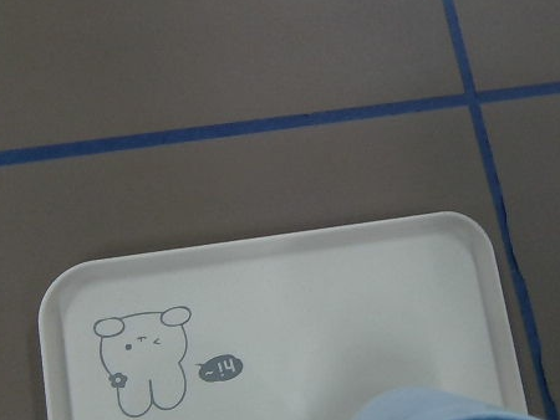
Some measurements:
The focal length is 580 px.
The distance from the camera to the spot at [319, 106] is 16.9in.
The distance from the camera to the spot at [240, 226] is 15.7in.
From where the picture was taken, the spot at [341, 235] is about 15.9in away.
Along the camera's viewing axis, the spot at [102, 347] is 14.3in out.
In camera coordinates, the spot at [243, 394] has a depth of 14.6in.
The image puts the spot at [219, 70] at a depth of 16.6in.
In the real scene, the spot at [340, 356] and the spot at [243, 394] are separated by 2.7in, point to point.
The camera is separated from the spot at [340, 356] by 15.3in.
